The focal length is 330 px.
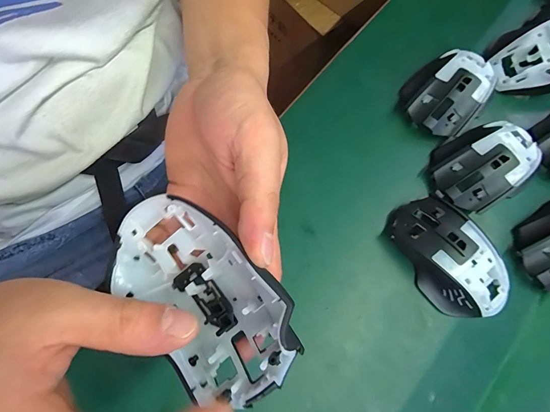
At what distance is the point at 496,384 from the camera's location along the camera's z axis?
303mm

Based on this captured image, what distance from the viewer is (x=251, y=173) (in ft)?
0.556

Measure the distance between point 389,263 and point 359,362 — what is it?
0.092m

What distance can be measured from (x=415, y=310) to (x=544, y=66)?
0.277m

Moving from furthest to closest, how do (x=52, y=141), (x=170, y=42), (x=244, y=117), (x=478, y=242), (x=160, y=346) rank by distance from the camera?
(x=170, y=42) > (x=478, y=242) > (x=52, y=141) > (x=244, y=117) > (x=160, y=346)

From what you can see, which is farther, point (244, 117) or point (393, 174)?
point (393, 174)

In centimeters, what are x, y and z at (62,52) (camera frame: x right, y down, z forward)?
(-16.2, -11.7, 24.3)

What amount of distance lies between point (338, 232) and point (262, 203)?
178mm

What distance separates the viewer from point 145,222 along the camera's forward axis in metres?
0.186

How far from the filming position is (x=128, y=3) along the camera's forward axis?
24.4cm

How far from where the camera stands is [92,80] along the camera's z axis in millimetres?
270

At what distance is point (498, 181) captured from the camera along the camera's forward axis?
31.7 centimetres

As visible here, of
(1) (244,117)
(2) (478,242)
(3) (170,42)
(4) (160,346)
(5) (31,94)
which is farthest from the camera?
(3) (170,42)

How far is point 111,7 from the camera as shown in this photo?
23.9cm

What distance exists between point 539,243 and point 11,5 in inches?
17.68

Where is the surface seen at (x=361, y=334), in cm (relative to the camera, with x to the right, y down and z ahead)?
(7.6, 11.4, 30.1)

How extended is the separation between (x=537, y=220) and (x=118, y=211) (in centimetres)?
41.0

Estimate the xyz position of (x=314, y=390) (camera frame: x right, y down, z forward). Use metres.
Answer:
(0.033, 0.157, 0.287)

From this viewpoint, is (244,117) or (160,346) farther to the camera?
(244,117)

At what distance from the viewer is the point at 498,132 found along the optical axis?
32.8 centimetres

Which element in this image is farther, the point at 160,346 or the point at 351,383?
the point at 351,383

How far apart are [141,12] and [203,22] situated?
0.060 metres

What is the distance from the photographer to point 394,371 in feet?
0.975
